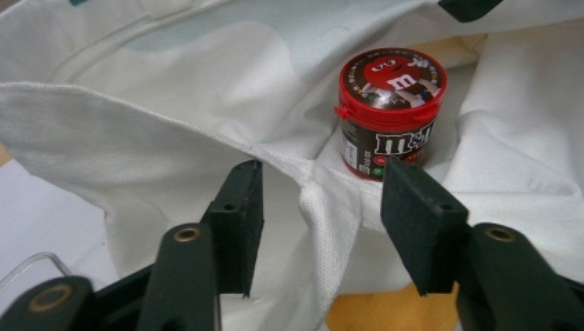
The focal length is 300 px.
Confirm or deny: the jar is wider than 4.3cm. Yep.
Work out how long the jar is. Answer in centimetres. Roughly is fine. 9cm.
